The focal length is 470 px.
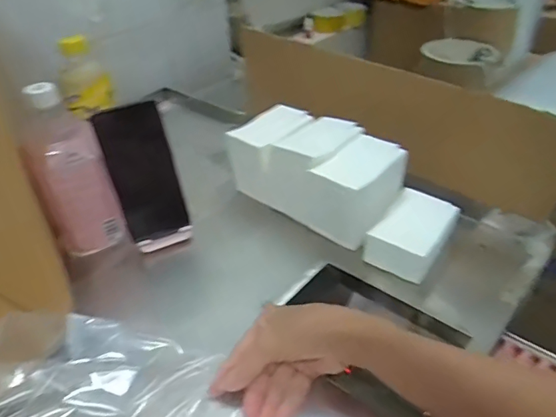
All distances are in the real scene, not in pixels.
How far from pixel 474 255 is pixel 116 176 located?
52.9 cm

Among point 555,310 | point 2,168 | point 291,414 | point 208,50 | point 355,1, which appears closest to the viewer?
point 291,414

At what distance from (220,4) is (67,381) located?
2.369 feet

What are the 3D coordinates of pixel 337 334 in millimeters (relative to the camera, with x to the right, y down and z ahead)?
(50, 105, 393)

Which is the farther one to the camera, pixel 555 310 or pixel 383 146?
pixel 555 310

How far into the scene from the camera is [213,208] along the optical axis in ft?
2.127

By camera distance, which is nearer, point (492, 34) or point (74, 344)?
point (74, 344)

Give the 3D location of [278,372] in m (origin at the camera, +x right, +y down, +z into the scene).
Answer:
(0.000, 0.147, 0.426)

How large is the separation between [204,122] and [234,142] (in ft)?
0.851

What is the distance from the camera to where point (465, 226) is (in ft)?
1.955

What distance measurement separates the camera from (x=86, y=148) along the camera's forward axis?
52.5 cm

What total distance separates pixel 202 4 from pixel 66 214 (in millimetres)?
512

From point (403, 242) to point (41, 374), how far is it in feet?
1.430

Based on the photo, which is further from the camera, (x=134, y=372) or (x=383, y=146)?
(x=383, y=146)

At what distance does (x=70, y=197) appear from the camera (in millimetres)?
542

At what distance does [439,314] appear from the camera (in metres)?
0.485

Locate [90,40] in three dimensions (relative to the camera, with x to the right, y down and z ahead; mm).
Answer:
(-304, -274, 775)

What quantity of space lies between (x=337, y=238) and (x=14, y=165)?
0.367 m

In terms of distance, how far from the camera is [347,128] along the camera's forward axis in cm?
59.6

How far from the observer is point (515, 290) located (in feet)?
1.660

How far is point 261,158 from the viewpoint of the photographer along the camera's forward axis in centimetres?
59.0

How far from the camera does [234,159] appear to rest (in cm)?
64.2

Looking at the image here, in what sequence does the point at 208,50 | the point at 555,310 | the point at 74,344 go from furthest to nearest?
the point at 208,50
the point at 555,310
the point at 74,344
